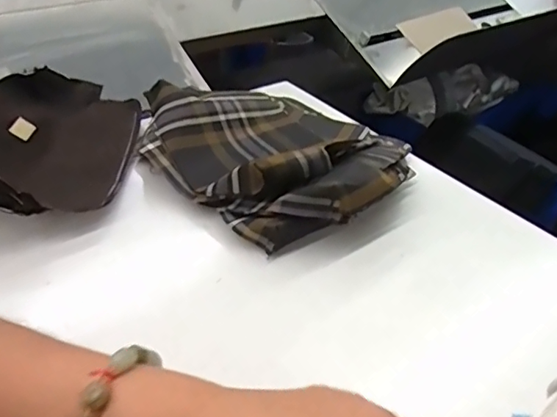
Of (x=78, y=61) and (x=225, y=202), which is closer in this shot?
(x=225, y=202)

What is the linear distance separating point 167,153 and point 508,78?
1.213 metres

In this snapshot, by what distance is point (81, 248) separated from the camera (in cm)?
44.4

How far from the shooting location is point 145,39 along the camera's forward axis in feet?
2.866

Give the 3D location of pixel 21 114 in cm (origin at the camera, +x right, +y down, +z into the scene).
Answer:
(-27.8, -10.2, 54.2)

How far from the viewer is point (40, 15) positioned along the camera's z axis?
84.3 cm

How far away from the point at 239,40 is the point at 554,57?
0.902 meters

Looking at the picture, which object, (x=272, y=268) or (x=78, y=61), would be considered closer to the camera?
(x=272, y=268)

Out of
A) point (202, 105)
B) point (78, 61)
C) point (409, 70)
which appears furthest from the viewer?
point (409, 70)

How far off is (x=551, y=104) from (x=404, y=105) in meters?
0.435

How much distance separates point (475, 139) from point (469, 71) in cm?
47.9

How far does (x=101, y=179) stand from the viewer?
500mm

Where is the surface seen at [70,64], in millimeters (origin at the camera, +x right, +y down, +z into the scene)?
(-342, -236, 823)

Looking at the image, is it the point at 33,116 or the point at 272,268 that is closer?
the point at 272,268

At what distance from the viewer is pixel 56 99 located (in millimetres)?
598

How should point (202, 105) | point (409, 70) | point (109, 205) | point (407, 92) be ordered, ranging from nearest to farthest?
point (109, 205) → point (202, 105) → point (409, 70) → point (407, 92)

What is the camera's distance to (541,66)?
4.481ft

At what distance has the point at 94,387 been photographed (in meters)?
0.204

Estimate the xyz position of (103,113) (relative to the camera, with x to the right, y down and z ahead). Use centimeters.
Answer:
(-21.0, -11.4, 60.1)

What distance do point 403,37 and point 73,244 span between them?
2.838 ft

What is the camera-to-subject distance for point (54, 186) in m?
0.483

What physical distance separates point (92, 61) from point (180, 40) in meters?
0.160

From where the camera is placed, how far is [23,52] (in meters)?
0.776
